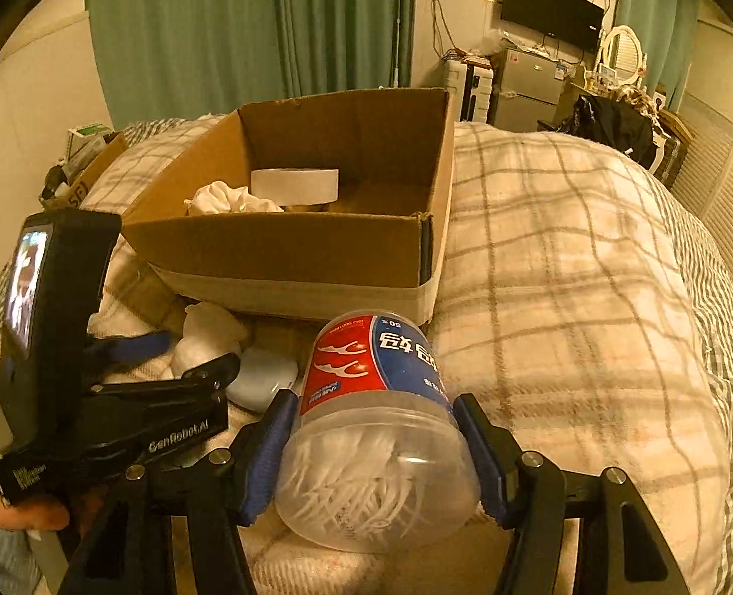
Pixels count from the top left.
### How much distance separates the camera from pixel (430, 317)? No need to be exact.
191 millimetres

### How much distance separates the camera from pixel (564, 420)? No need to be exact.
102 millimetres

### How much distance separates the camera from pixel (522, 276)? No need to be exact.
195 millimetres

### How much distance separates the camera from pixel (608, 336)? No need to be exact.
127 millimetres

### How much distance separates the camera from pixel (117, 281)? No need to be exact.
213 millimetres

### How much distance separates the camera from pixel (444, 403)? No need to be exact.
93 millimetres

### the depth at pixel (415, 404)? No need to be exact.
84 millimetres

